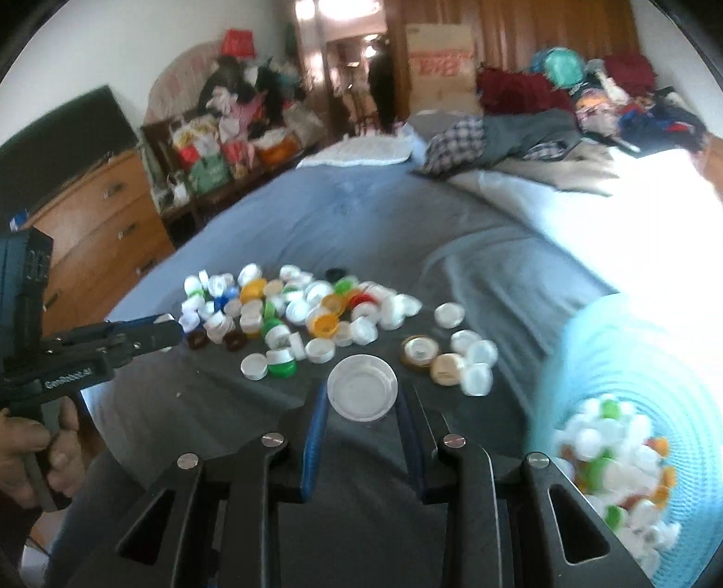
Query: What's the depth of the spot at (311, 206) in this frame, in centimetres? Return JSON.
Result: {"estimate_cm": 64.7}
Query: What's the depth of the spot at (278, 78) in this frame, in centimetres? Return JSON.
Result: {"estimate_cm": 153.8}
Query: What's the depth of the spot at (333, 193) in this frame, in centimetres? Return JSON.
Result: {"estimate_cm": 70.1}
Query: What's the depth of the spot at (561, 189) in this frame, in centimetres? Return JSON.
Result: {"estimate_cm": 54.6}
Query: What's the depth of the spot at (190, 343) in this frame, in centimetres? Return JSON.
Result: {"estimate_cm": 32.7}
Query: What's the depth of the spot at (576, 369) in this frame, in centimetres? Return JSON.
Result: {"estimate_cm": 18.2}
